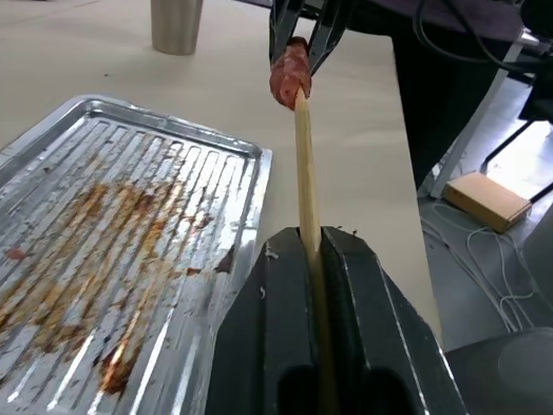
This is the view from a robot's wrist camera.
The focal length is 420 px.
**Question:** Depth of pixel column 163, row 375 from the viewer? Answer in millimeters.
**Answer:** About 154 millimeters.

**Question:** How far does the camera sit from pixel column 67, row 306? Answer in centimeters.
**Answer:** About 16.8 centimeters.

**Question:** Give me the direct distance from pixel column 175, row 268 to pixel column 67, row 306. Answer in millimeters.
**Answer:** About 49 millimeters.

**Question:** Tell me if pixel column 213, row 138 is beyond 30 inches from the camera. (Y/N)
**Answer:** N.

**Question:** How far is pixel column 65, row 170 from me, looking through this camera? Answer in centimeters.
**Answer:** About 23.9 centimeters.

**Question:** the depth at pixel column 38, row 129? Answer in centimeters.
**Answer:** About 25.8 centimeters.

